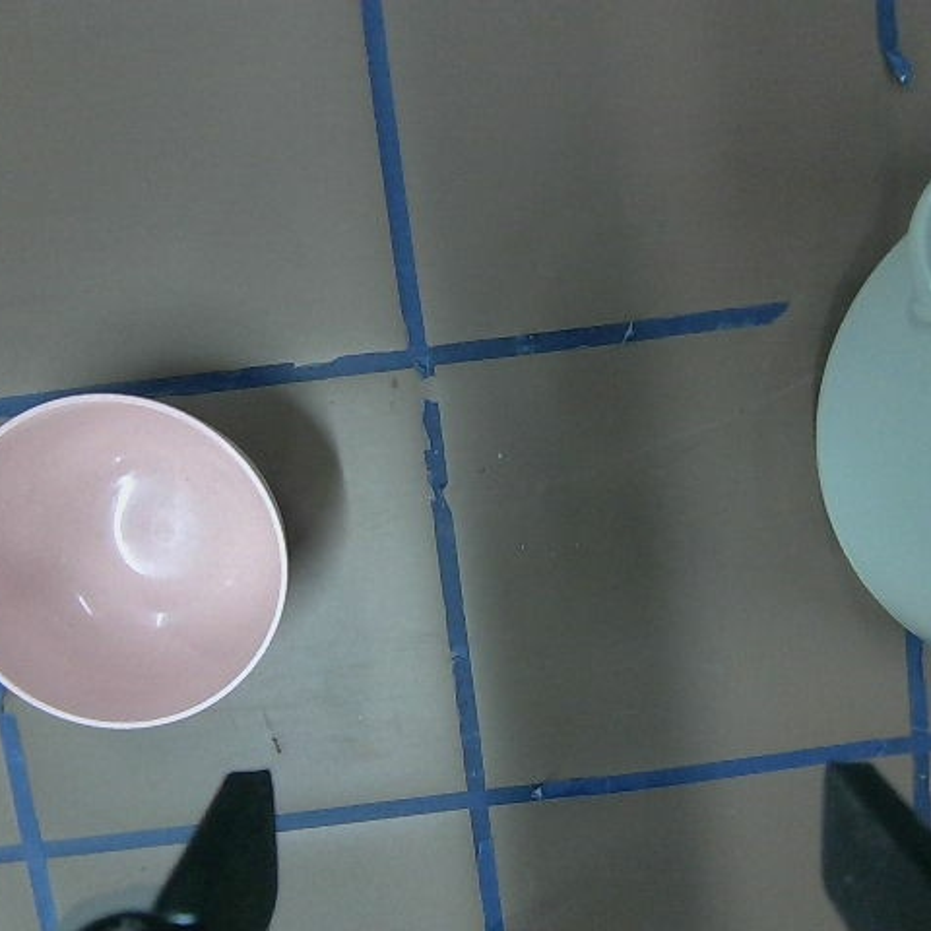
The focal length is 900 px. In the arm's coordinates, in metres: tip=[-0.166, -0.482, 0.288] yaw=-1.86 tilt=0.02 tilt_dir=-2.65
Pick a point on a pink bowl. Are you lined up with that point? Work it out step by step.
Pink bowl: pixel (115, 547)
Spot straight below the gripper: (488, 509)
Error right in the picture ≈ -0.186 m
Error up in the picture ≈ -0.015 m
Picture right, in the arm's axes = (cos(yaw), sin(yaw)) = (cos(-1.86), sin(-1.86)) = (-0.285, -0.958)
Picture up, in the arm's axes = (-sin(yaw), cos(yaw)) = (0.958, -0.285)
Move = error right · picture right + error up · picture up = -0.186 · (-0.285, -0.958) + (-0.015) · (0.958, -0.285) = (0.039, 0.182) m
New position = tip + move = (-0.166, -0.482) + (0.039, 0.182) = (-0.127, -0.300) m
Length of the move = √(0.039² + 0.182²) = 0.186 m
Lined up (within 0.02 m)? 0.186 ≥ 0.02, so no
